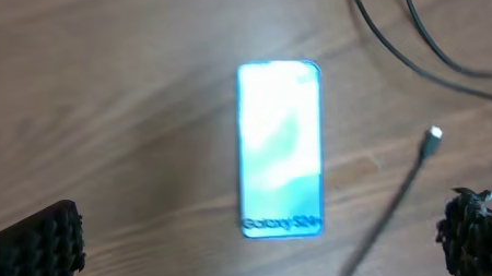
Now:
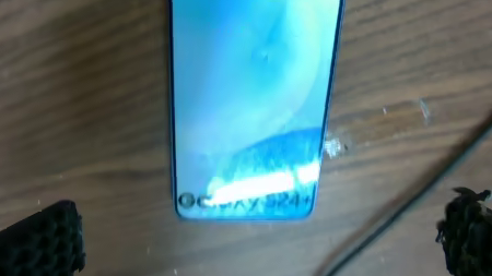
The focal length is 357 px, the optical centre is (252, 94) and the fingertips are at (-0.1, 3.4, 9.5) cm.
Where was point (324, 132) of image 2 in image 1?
[322, 178]
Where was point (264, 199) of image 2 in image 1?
[293, 221]
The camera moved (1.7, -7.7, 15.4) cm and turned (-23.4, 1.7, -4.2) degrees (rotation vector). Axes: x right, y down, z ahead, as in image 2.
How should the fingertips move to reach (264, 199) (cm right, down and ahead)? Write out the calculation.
Match in image 1: (293, 221)
Lens distortion: small
With the camera's turn undone = (293, 221) rotated by (23.4, -1.7, 4.2) degrees = (277, 72)
Parallax in y = 72 - 199 = -127 px
Pixels from centre = 72 - 94 = -22 px
Depth = (focal length * move down - pixels from centre * move ahead) / parallax = (357 * (-7.7) - (-22) * 15.4) / (-127) = (-2748.9 - (-338.8)) / (-127) = -2410.1 / (-127) = 19.0 cm
Right of the camera = (x - centre x) * depth / focal length = (264 - 252) * 19.0 / 357 = 0.6 cm
Down from the camera = (y - centre y) * depth / focal length = (199 - 94) * 19.0 / 357 = 5.6 cm
From the fingertips = (right, down, depth) - fingertips = (0.6, 5.6, 19.0) - (-0.1, 3.4, 9.5) = (0.7, 2.2, 9.5) cm
Between the fingers? no
